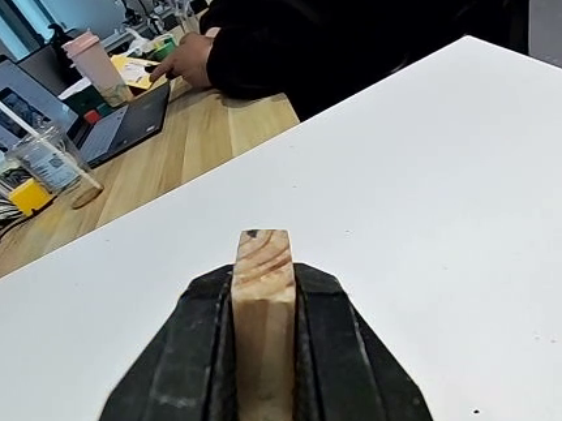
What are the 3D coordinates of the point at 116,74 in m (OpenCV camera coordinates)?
(-0.452, -0.368, 1.124)

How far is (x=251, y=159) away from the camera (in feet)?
1.54

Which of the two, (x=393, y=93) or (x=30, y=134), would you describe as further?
(x=30, y=134)

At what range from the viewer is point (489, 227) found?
250 millimetres

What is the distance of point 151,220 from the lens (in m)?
0.46

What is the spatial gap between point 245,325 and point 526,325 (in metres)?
0.17

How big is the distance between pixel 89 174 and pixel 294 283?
0.69m

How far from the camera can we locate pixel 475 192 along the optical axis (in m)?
0.28

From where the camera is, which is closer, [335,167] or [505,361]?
[505,361]

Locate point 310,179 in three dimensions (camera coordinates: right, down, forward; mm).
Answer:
(28, -29, 382)

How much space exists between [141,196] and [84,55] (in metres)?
0.67

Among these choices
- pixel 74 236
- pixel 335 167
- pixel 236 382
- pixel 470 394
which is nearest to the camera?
pixel 236 382

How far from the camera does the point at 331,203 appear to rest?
33.9cm

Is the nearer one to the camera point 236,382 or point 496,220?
point 236,382

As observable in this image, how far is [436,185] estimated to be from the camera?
11.91 inches

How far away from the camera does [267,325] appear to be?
7.3cm

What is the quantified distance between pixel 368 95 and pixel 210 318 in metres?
0.44

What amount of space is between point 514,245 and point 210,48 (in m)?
0.71

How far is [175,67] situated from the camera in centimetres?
87.8

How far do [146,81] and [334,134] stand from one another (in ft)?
3.04

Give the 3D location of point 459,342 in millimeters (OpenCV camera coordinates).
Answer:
(89, 66, 197)

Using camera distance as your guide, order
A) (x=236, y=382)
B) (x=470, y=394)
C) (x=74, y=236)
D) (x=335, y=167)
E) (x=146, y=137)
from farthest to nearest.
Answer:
1. (x=146, y=137)
2. (x=74, y=236)
3. (x=335, y=167)
4. (x=470, y=394)
5. (x=236, y=382)

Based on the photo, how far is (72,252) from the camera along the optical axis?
484mm
